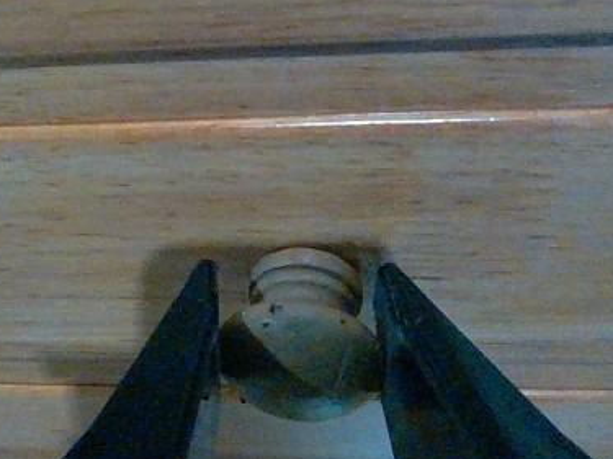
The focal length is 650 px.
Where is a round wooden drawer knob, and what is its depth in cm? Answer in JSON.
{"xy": [303, 340], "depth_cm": 8.9}
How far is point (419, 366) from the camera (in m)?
0.078
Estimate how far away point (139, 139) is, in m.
0.088
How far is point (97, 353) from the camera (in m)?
0.126
